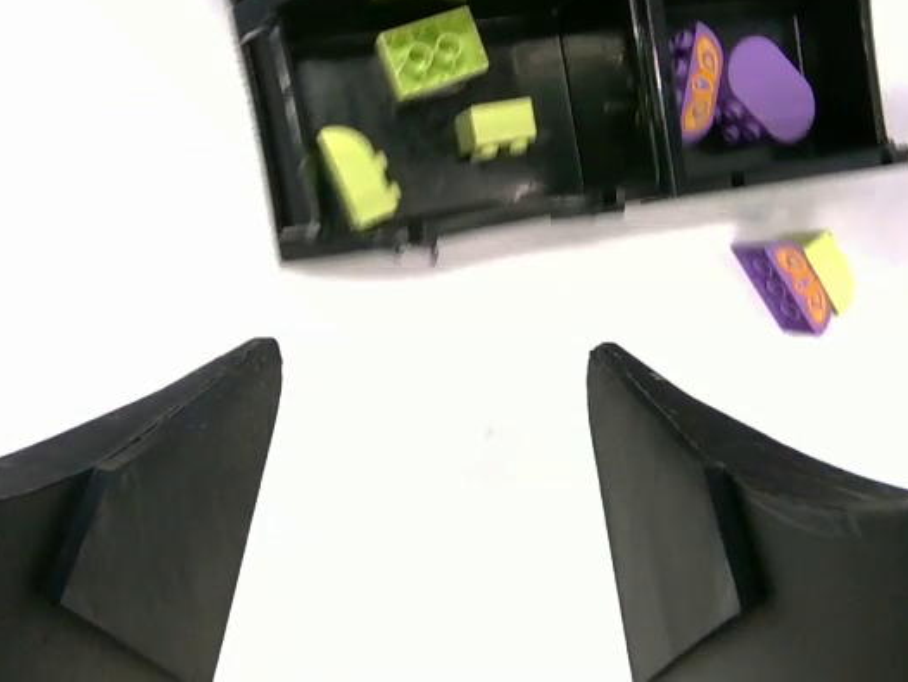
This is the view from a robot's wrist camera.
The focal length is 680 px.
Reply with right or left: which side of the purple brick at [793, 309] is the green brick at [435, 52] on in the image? Left.
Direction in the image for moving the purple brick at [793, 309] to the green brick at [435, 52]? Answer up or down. Up.
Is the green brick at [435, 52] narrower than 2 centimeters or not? No.
